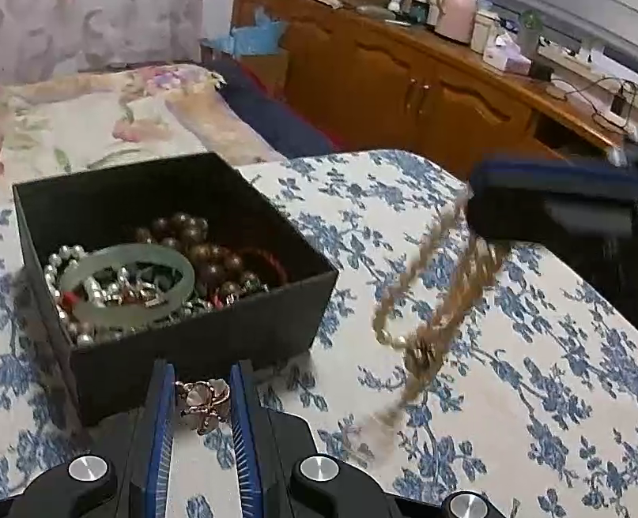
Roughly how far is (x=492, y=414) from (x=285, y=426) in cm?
20.5

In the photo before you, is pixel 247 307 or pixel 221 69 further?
pixel 221 69

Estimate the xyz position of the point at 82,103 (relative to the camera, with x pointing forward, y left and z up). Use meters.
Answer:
(1.082, 0.584, 0.404)

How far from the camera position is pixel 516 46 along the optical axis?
1400mm

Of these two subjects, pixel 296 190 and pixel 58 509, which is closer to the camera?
pixel 58 509

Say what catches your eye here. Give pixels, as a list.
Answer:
- green bangle (126, 283)

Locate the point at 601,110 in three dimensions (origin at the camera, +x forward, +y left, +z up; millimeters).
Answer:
(1366, -966, 467)

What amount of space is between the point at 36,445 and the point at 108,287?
0.334 feet

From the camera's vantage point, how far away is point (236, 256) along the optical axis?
0.940ft

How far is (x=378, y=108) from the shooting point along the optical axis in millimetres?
1659

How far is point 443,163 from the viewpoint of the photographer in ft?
4.982

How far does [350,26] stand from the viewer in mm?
1645

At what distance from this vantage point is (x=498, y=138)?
4.435ft

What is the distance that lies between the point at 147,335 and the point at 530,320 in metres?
0.283

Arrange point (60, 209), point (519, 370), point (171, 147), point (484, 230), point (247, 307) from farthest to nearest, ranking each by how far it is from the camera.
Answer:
point (171, 147)
point (519, 370)
point (60, 209)
point (247, 307)
point (484, 230)

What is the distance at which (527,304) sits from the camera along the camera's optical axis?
14.12 inches

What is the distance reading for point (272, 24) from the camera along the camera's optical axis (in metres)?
1.841

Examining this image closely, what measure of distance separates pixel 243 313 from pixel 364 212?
0.220 m
